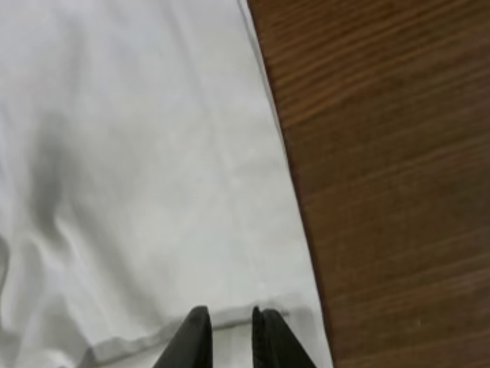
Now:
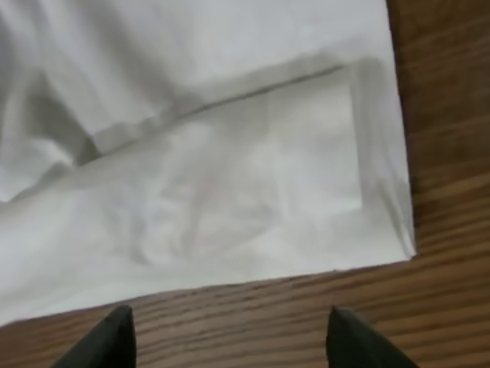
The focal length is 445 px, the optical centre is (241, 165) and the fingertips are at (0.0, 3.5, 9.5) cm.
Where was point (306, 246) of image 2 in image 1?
out of view
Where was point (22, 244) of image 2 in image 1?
out of view
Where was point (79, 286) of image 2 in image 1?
out of view
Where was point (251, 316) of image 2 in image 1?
out of view
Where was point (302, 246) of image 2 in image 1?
out of view
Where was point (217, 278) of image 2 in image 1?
out of view
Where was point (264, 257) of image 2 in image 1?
out of view
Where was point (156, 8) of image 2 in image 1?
[155, 260]
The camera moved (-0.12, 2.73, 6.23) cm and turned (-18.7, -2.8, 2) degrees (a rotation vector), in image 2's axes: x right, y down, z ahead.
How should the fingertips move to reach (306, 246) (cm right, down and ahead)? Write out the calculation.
Match in image 1: out of view, so can't triangulate
Estimated depth ≈ 15.4 cm
Right of the camera = (x − centre x) × depth / focal length = (306 − 241) × 15.4 / 445 = 2.2 cm
Down from the camera = (y − centre y) × depth / focal length = (246 − 165) × 15.4 / 445 = 2.8 cm
Offset = (right, down, depth) − fingertips = (2.2, 2.8, 15.4) − (0.0, 3.5, 9.5) = (2.2, -0.7, 5.9) cm
Between the fingers? no
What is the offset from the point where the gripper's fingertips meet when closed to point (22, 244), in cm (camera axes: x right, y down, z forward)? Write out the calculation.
Match in image 1: out of view, so can't triangulate
Estimated depth ≈ 18.5 cm
Right of the camera = (x − centre x) × depth / focal length = (22 − 241) × 18.5 / 445 = -9.1 cm
Down from the camera = (y − centre y) × depth / focal length = (244 − 165) × 18.5 / 445 = 3.3 cm
Offset = (right, down, depth) − fingertips = (-9.1, 3.3, 18.5) − (0.0, 3.5, 9.5) = (-9.1, -0.2, 9.0) cm
Between the fingers? no
